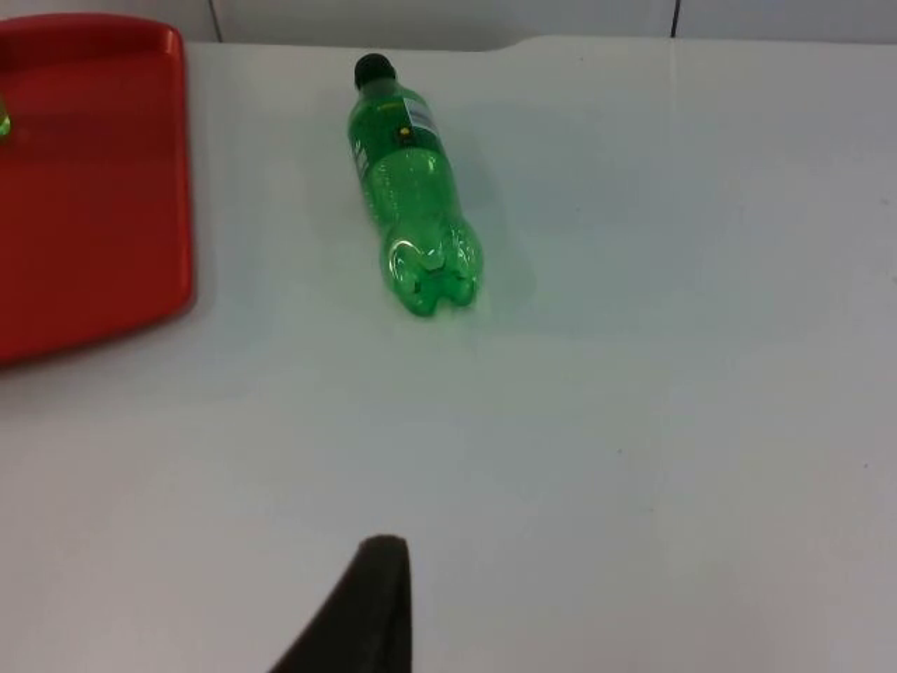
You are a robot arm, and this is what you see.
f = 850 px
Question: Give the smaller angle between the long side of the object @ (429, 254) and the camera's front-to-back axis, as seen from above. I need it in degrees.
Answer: 11

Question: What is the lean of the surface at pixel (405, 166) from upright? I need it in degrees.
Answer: 72

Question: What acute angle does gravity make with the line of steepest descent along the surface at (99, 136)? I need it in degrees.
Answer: 90

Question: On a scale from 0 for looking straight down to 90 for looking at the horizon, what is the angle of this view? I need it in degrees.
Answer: 42

